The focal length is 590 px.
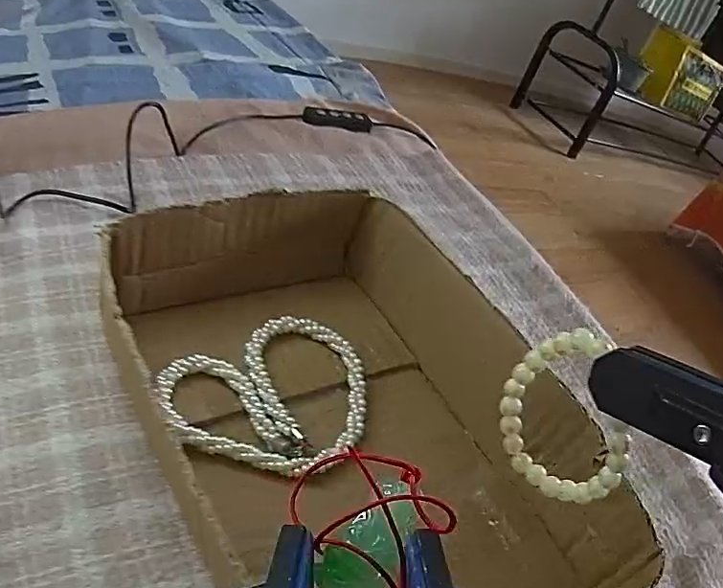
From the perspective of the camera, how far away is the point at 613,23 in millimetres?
1906

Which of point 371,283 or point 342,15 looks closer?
point 371,283

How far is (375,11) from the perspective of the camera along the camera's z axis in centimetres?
172.6

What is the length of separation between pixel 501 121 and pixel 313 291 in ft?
5.258

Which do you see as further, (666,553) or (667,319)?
(667,319)

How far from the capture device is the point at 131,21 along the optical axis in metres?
0.726

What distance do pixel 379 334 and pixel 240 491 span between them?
0.436ft

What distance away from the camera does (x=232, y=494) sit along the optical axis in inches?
9.59

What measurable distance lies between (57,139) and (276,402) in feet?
1.006

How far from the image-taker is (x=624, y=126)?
2.398 meters

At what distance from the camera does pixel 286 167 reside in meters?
0.472

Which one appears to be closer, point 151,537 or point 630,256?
point 151,537

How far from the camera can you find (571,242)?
4.312 ft

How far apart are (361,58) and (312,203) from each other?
166.2cm

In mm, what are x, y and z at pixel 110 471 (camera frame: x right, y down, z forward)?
(-111, 75, 236)

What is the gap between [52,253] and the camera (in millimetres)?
326

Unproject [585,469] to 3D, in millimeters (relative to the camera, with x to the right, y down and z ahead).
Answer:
(109, 81, 262)

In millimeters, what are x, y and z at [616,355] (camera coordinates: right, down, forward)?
(70, 15, 152)

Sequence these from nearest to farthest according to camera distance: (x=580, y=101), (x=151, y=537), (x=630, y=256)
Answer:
1. (x=151, y=537)
2. (x=630, y=256)
3. (x=580, y=101)

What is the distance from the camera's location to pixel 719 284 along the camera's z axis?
1.495 m

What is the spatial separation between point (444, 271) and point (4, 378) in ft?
0.781

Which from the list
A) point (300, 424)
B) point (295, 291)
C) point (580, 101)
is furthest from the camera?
point (580, 101)

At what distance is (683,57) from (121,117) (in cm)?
200.1
